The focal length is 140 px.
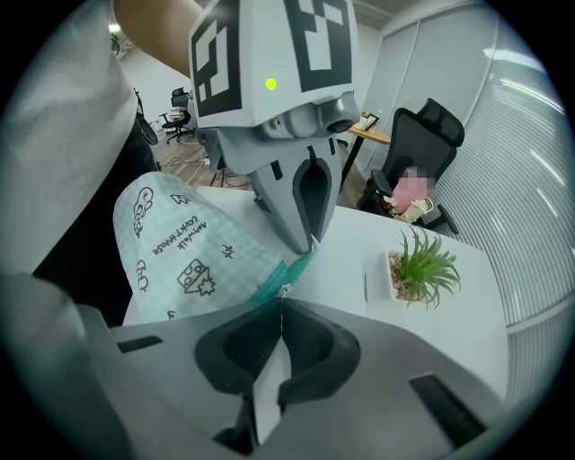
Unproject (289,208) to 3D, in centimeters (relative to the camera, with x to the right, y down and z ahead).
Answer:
(0.4, -1.7, 10.8)

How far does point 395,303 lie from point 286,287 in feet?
0.327

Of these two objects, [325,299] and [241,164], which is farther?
[325,299]

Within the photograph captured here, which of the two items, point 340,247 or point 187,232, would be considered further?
point 340,247

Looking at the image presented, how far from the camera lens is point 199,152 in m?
1.948

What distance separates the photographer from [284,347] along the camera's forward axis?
99mm

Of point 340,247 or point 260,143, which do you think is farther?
point 340,247

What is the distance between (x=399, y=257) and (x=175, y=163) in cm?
268.9

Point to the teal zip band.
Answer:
[274,276]

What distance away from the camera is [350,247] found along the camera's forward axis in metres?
0.164

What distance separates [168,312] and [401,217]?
0.948 m

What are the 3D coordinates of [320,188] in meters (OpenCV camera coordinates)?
(0.034, -0.040, 0.123)

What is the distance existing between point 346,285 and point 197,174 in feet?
6.662

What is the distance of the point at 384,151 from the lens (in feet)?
4.254

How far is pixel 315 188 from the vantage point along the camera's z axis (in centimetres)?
12.5

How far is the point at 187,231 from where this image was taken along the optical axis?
0.098 meters

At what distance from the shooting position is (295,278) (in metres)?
0.128

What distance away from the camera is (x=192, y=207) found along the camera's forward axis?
0.354 ft
